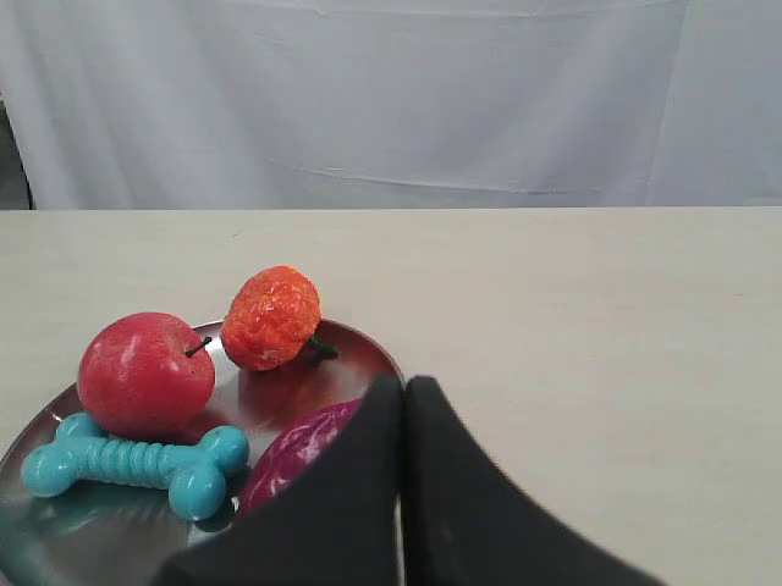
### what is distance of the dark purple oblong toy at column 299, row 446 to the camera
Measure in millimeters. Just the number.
341

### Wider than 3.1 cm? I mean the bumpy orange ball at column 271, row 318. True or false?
true

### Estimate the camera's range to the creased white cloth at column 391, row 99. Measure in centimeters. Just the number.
94.5

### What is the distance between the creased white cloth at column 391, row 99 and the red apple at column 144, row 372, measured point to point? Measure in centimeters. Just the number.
67.5

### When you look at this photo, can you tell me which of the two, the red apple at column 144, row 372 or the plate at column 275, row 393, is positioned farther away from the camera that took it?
plate

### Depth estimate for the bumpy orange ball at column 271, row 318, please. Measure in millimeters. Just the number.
425

